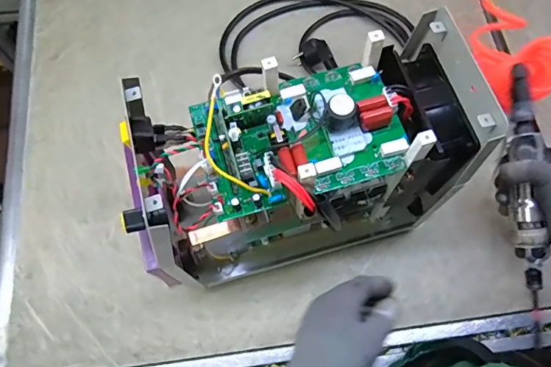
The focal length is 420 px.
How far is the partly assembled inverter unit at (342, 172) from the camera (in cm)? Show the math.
Edges: (121, 216), (505, 130)
Real span ≈ 41.6 cm
Span in the image = √((505 - 121)² + (216 - 130)²) = 394 px
Depth = focal length · real span / span in the image = 420 · 41.6 / 394 = 44.3 cm
